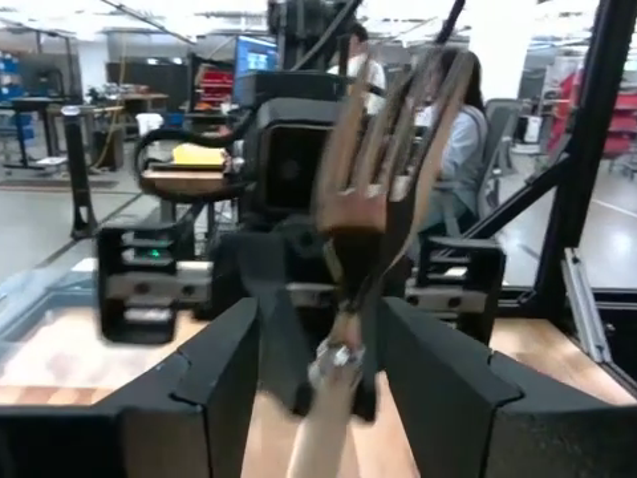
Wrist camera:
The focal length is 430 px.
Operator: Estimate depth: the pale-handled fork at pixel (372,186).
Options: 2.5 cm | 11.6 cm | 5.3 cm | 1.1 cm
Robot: 11.6 cm
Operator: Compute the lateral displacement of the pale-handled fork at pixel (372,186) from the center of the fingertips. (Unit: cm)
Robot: right: 1.3 cm
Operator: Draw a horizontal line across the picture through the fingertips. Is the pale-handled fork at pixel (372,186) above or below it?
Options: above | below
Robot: above
